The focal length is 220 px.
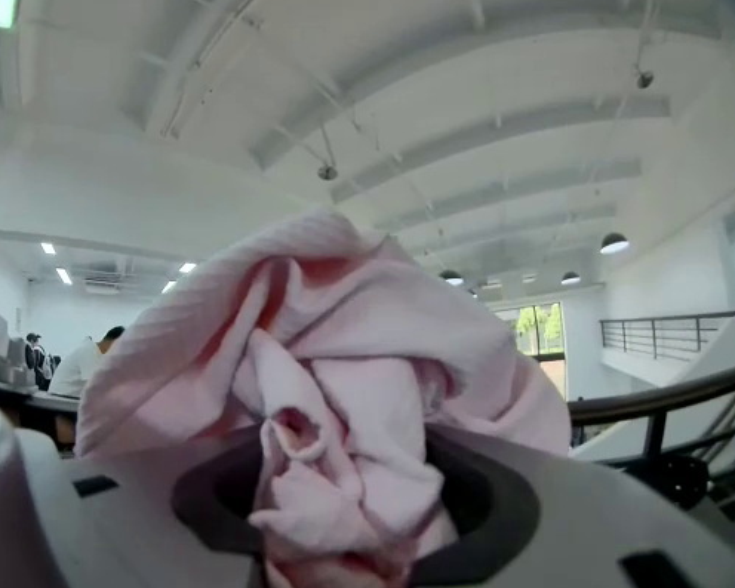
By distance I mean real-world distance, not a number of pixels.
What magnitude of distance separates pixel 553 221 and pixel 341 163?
4.560 metres

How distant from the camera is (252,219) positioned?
8.152 ft

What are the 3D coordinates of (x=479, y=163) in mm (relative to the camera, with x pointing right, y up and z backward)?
(1801, 2109, -3160)

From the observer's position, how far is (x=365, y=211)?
4.210 meters

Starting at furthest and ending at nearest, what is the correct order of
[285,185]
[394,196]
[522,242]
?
[522,242], [394,196], [285,185]

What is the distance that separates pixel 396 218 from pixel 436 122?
222.2 cm

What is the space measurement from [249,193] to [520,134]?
3.603m

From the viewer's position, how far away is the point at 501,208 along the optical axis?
405.2cm

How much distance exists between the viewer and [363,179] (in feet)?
11.161

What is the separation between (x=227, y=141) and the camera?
79.83 inches

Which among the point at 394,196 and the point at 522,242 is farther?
the point at 522,242

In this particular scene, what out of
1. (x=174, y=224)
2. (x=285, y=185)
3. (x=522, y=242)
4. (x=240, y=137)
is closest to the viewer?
(x=174, y=224)

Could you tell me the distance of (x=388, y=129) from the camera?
2.539m

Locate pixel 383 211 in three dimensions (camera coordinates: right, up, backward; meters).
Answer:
(0.314, 1.645, -4.308)

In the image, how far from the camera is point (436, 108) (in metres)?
2.239

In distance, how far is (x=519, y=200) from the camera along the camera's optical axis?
12.400 feet

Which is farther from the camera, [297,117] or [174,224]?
[297,117]

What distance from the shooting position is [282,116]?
1.991m

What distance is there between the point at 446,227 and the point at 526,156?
2.198 metres

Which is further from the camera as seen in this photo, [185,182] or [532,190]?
[532,190]

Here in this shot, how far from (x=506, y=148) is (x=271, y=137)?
10.669 ft

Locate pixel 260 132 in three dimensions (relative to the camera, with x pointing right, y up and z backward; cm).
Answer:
(-119.6, 186.5, -210.4)

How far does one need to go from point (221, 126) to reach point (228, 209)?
920 millimetres
